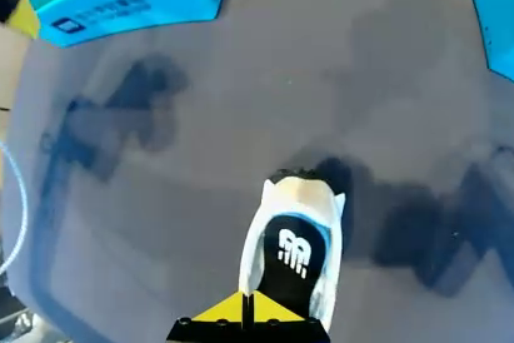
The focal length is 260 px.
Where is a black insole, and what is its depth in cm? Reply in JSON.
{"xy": [294, 245], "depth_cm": 22.1}
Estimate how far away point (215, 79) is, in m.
0.319
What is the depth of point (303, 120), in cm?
29.9
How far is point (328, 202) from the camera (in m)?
0.203
